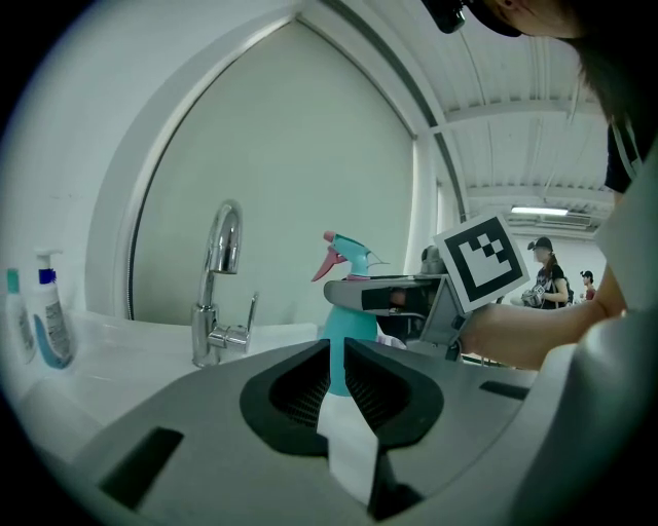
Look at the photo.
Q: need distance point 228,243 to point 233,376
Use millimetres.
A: 99
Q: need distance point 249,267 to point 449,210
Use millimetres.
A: 2553
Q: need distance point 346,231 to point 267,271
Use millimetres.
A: 423
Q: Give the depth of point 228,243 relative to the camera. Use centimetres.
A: 11.4
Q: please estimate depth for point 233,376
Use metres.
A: 0.054
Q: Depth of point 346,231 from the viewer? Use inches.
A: 29.7
